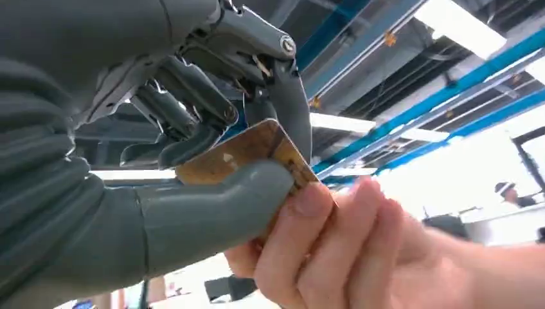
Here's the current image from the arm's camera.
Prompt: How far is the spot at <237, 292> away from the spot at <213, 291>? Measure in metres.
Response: 0.079

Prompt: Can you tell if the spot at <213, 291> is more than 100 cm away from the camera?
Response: nope

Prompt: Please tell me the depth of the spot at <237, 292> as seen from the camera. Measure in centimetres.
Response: 47.5

